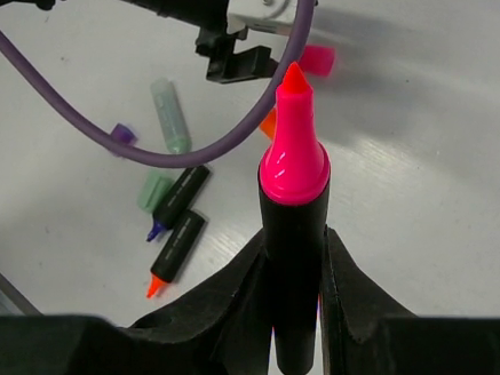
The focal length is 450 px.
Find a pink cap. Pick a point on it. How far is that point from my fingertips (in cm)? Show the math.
Where the fingertips would meet: pixel (297, 238), depth ≈ 14.9 cm
Pink cap: pixel (318, 58), depth ≈ 42.4 cm
Forward = object depth - fingertip depth = 42.4 - 14.9 = 27.5 cm
Right of the fingertips ≈ 1.1 cm
Down from the fingertips ≈ -13.6 cm
Straight-line distance = √(forward² + right² + down²) = √(27.5² + 1.1² + (-13.6)²) = 30.7 cm
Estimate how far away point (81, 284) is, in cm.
50.7
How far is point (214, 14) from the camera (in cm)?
32.5
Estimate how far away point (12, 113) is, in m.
0.592
